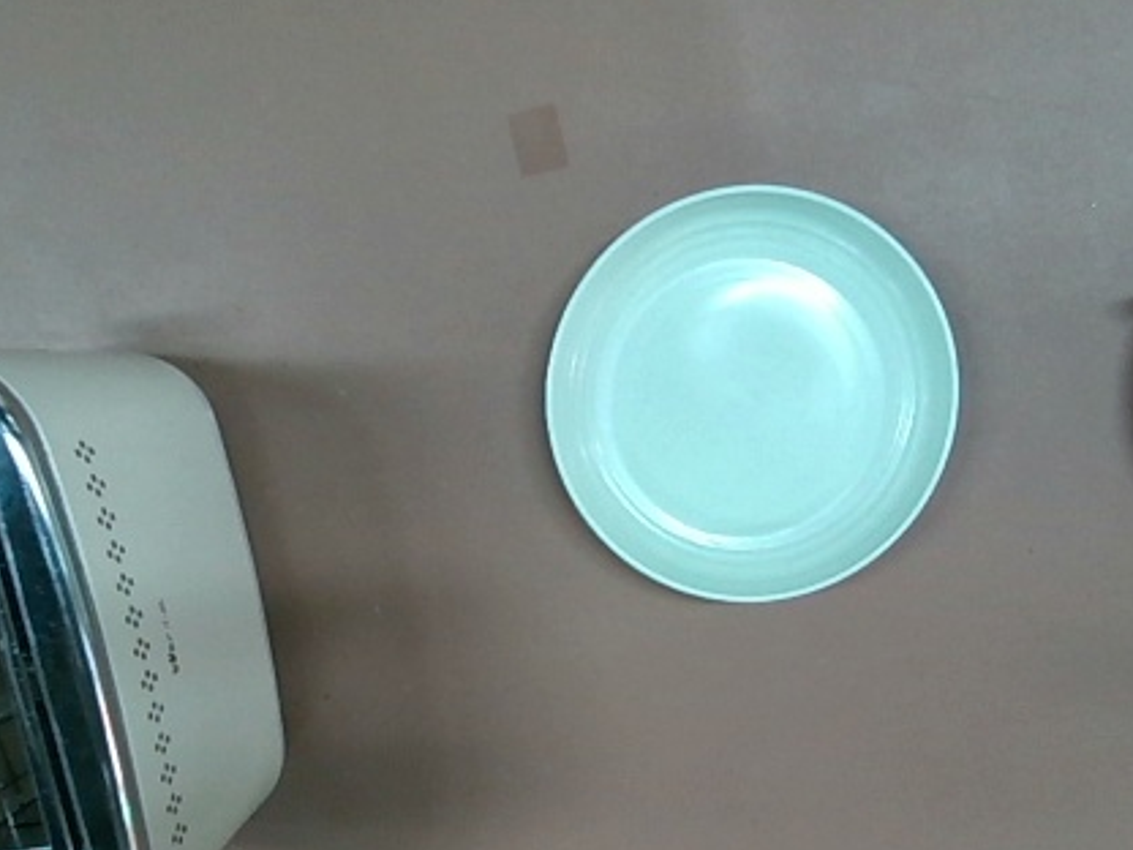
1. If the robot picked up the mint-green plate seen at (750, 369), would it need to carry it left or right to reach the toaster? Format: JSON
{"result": "left"}
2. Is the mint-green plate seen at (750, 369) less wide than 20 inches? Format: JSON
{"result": true}
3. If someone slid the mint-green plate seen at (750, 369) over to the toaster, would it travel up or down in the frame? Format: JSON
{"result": "down"}
